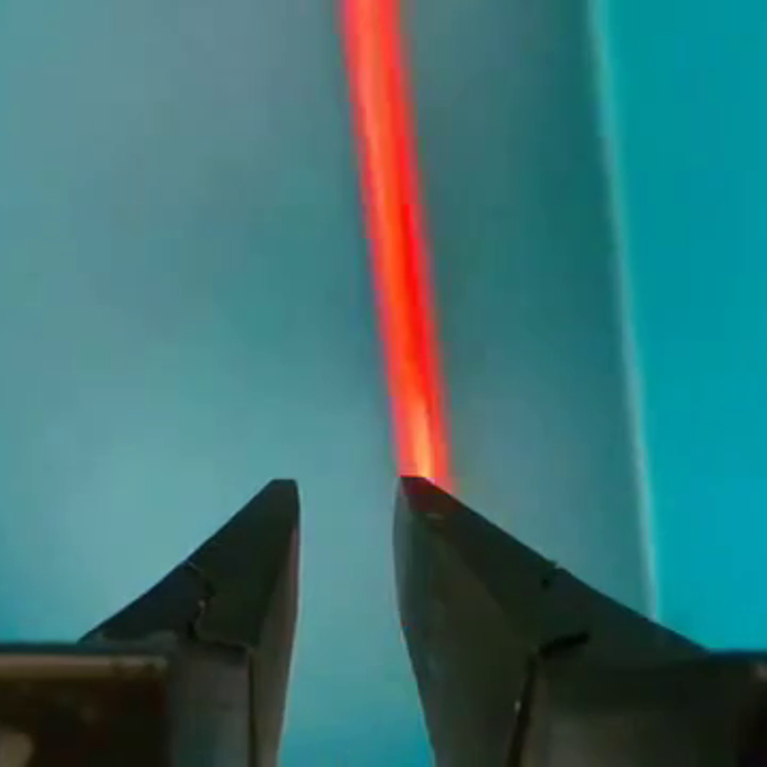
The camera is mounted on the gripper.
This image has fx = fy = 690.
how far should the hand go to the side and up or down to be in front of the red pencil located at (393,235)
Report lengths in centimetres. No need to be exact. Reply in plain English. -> Shift 1 cm right and 4 cm up.
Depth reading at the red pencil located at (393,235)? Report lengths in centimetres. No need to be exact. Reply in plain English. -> The red pencil located at (393,235) sits about 12 cm away.
